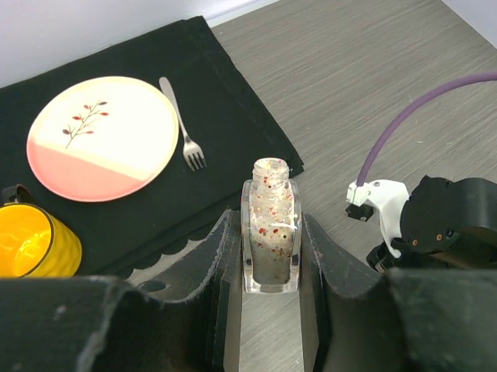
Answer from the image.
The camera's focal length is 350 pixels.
> Looking at the picture, what's the actual width of the bottle (cm)? Return JSON.
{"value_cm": 1.9}
> How long is the bottle from one end to the other (cm)? Return JSON.
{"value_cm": 4.7}
> Tell me the distance between the camera and the yellow cup. Measure in cm. Return JSON.
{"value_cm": 43.1}
